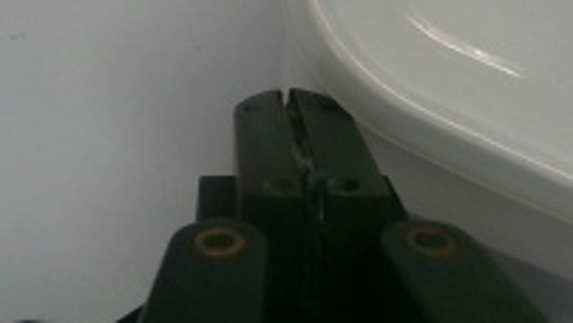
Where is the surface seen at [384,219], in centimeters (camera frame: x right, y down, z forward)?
(1.2, 0.7, 8.1)

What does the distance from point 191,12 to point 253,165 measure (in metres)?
0.083

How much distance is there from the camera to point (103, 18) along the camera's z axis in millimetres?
154

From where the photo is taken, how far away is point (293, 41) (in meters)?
0.152

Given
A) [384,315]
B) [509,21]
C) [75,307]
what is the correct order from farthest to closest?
1. [509,21]
2. [75,307]
3. [384,315]

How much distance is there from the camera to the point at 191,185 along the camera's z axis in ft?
0.484

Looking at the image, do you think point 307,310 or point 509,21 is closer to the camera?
point 307,310

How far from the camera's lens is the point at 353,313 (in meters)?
0.081

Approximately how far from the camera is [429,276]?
69mm

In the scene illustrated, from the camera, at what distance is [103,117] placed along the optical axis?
149 millimetres

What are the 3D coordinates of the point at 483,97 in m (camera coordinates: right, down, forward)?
(0.046, -0.015, 0.150)

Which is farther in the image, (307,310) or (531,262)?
(531,262)

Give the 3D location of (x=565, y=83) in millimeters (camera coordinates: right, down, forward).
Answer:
(69, -20, 157)

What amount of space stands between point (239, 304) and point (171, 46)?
0.104m

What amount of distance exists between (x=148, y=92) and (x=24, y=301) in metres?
0.057

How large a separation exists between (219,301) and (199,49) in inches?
4.03

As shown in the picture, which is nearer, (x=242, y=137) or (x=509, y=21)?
(x=242, y=137)

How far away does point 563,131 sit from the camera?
15.1cm

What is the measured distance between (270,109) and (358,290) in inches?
1.63

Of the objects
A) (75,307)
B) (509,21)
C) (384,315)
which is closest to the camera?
(384,315)

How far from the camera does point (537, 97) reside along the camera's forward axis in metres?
0.155

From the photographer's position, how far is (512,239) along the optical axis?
0.154 m
